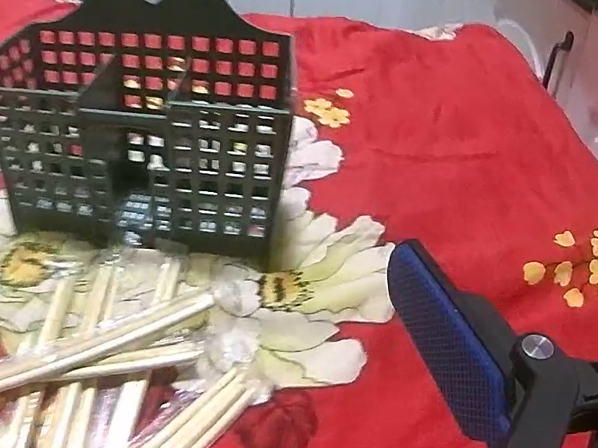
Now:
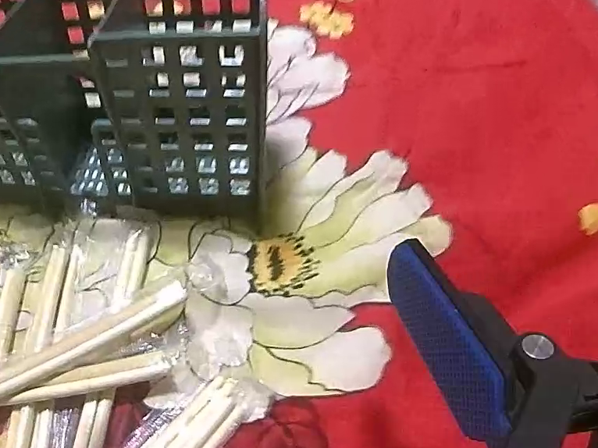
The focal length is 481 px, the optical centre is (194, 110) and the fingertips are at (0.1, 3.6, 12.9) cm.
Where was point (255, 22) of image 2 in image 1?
[279, 107]
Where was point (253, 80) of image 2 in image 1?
[279, 148]
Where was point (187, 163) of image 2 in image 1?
[219, 208]
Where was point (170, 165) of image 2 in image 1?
[205, 208]
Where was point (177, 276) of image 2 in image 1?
[203, 291]
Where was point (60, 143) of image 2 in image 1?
[110, 185]
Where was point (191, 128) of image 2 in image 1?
[228, 180]
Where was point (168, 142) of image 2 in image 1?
[207, 190]
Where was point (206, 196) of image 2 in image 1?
[229, 235]
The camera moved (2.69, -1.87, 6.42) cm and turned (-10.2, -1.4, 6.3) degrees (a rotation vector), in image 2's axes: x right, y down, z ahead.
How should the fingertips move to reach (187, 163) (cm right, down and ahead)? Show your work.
In image 1: (219, 208)
Lens distortion: small
Corrected for the turn = (219, 208) rotated by (10.2, 1.4, -6.3) degrees = (236, 117)
Parallax in x = 236 - 187 = 49 px
Pixels from centre = 236 - 194 = 42 px
Depth = (focal length * move right - pixels from centre * move ahead) / parallax = (481 * 2.69 - 42 * 6.42) / 49 = (1293.89 - 269.64) / 49 = 1024.25 / 49 = 20.9 cm
Right of the camera = (x - centre x) * depth / focal length = (187 - 194) * 20.9 / 481 = -0.3 cm
Down from the camera = (y - centre y) * depth / focal length = (163 - 110) * 20.9 / 481 = 2.3 cm
Offset = (right, down, depth) - fingertips = (-0.3, 2.3, 20.9) - (0.1, 3.6, 12.9) = (-0.4, -1.3, 8.0) cm
Between the fingers? no
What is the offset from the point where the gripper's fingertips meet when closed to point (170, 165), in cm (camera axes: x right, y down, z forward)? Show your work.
In image 1: (205, 208)
Lens distortion: small
Corrected for the turn = (205, 208) rotated by (10.2, 1.4, -6.3) degrees = (222, 119)
Parallax in x = 222 - 170 = 52 px
Pixels from centre = 222 - 194 = 28 px
Depth = (focal length * move right - pixels from centre * move ahead) / parallax = (481 * 2.69 - 28 * 6.42) / 52 = (1293.89 - 179.76) / 52 = 1114.13 / 52 = 21.4 cm
Right of the camera = (x - centre x) * depth / focal length = (170 - 194) * 21.4 / 481 = -1.1 cm
Down from the camera = (y - centre y) * depth / focal length = (165 - 110) * 21.4 / 481 = 2.4 cm
Offset = (right, down, depth) - fingertips = (-1.1, 2.4, 21.4) - (0.1, 3.6, 12.9) = (-1.2, -1.2, 8.5) cm
Between the fingers? no
